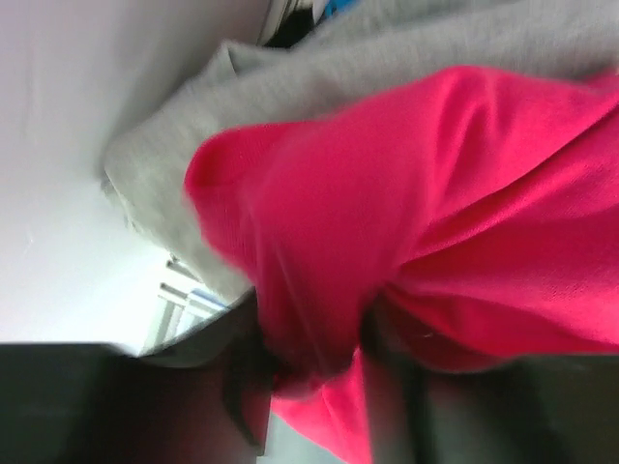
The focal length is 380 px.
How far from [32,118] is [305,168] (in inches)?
3.21

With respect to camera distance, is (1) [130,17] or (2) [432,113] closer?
(2) [432,113]

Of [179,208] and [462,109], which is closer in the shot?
[462,109]

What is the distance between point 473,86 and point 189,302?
1.042ft

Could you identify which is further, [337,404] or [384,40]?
[337,404]

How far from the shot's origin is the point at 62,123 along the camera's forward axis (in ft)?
0.40

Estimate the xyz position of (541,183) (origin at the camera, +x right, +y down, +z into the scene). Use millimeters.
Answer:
(65, -14, 107)

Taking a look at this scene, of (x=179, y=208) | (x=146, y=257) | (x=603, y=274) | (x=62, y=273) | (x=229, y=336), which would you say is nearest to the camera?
(x=229, y=336)

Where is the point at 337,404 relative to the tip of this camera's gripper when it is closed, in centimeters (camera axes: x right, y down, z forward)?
(0.9, 5.7, 1.8)

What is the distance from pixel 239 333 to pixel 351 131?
5.8cm

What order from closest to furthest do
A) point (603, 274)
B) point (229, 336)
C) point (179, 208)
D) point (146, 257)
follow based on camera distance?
1. point (229, 336)
2. point (603, 274)
3. point (179, 208)
4. point (146, 257)

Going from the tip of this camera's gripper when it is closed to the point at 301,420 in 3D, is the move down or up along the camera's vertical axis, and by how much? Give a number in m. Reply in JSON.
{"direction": "down", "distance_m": 0.074}

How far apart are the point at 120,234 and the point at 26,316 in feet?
0.21

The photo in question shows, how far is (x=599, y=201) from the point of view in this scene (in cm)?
10.8

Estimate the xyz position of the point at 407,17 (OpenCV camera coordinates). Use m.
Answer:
(0.030, -0.068, 0.119)

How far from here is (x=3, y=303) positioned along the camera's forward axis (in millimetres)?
136

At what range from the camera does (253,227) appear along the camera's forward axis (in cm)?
10.7

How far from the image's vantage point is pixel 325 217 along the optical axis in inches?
4.00

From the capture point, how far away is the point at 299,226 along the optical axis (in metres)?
0.10

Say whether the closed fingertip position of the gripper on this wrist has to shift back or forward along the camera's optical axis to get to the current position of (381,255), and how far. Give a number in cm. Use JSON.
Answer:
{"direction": "back", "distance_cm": 4.0}

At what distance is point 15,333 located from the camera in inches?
6.02

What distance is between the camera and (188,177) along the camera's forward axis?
0.381 ft

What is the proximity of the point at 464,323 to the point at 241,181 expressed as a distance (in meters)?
0.09

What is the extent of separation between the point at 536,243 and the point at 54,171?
160 mm

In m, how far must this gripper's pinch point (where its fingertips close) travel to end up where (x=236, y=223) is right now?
0.05

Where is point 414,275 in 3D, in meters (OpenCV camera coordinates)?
(0.031, 0.014, 0.118)

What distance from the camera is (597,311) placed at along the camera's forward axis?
11.6 centimetres
